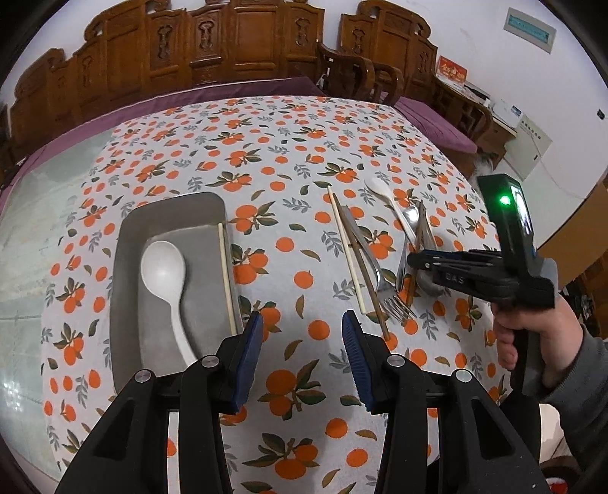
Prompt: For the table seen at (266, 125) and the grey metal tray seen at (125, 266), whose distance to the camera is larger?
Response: The table.

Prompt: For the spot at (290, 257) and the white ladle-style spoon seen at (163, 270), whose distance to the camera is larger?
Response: The spot at (290, 257).

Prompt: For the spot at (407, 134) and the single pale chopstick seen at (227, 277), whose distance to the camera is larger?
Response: The spot at (407, 134).

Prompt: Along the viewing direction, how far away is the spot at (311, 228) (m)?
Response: 0.292 m.

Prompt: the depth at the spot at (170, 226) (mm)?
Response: 252 mm.

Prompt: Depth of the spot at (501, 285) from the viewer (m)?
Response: 0.134 m.

